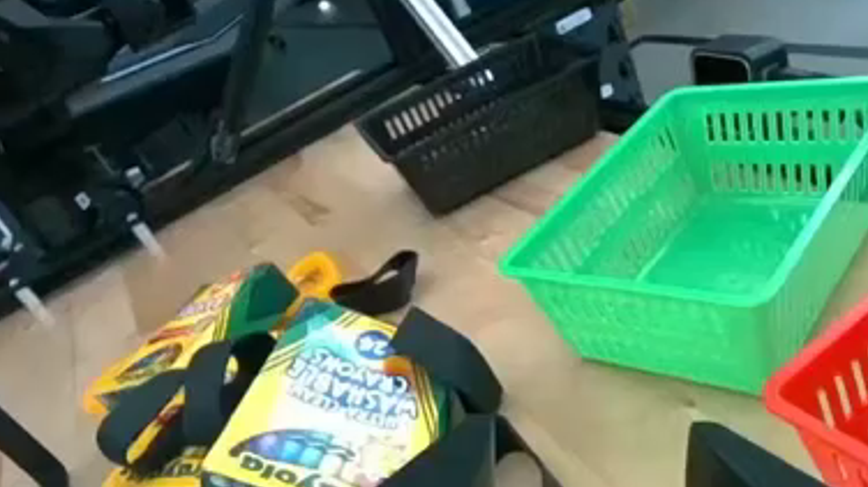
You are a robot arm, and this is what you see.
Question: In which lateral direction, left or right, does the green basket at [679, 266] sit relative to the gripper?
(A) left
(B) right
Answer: (B)

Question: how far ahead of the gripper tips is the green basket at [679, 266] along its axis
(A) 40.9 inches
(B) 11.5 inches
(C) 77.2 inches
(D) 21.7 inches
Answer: (B)

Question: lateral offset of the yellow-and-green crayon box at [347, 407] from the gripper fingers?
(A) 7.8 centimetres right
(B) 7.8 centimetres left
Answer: (B)

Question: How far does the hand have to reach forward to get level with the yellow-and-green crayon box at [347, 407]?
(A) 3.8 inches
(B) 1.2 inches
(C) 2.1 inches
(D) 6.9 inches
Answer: (D)

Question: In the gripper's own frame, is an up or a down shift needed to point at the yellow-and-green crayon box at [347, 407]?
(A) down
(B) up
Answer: (A)

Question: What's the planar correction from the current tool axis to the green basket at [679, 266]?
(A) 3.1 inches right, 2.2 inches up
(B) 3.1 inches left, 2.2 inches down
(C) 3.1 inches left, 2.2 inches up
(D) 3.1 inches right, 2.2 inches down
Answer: (D)

